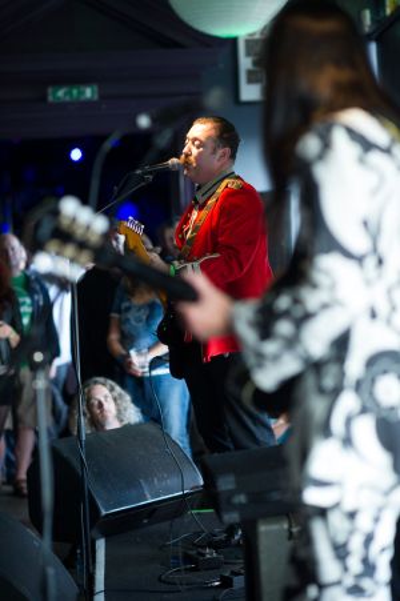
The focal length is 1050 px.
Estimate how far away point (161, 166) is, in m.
3.27
